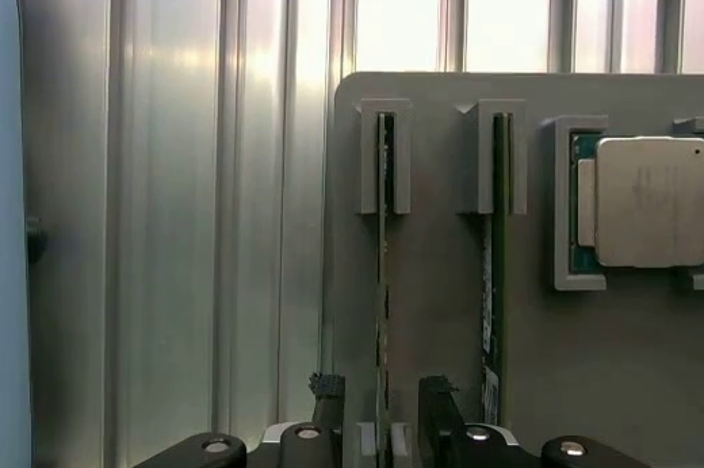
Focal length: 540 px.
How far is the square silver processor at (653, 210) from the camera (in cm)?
17.9
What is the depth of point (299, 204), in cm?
19.5
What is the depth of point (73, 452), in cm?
19.5
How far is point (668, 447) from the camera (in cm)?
19.0
